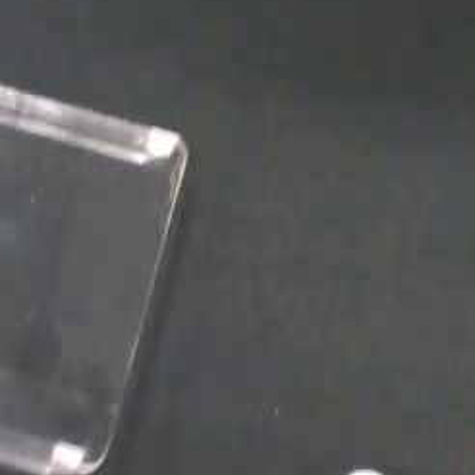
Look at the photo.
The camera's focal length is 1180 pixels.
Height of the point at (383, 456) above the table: 0.0cm
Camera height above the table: 27.6cm
